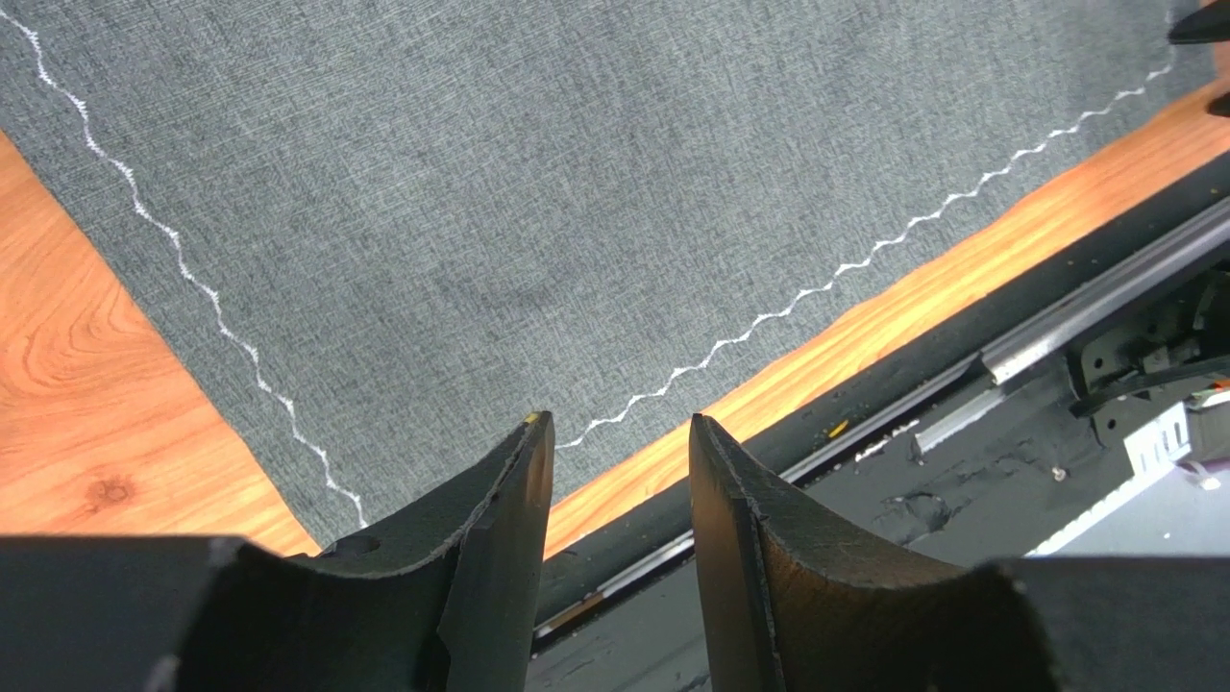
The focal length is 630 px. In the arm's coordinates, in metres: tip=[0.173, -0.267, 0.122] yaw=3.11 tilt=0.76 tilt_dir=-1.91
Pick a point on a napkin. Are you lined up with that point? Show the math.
Napkin: at (578, 187)
Spot straight below the gripper: (545, 353)
Offset right in the picture ≈ 0.014 m
Offset up in the picture ≈ 0.066 m
Picture right, in the arm's axes = (cos(yaw), sin(yaw)) = (cos(3.11), sin(3.11)) = (-1.000, 0.032)
Picture up, in the arm's axes = (-sin(yaw), cos(yaw)) = (-0.032, -1.000)
Move = offset right × picture right + offset up × picture up = 0.014 × (-1.000, 0.032) + 0.066 × (-0.032, -1.000) = (-0.016, -0.066) m
New position = tip + move = (0.173, -0.267) + (-0.016, -0.066) = (0.157, -0.333) m
Length of the move = √((-0.016)² + (-0.066)²) = 0.068 m
Lined up (within 0.02 m)? 0.068 ≥ 0.02, so no
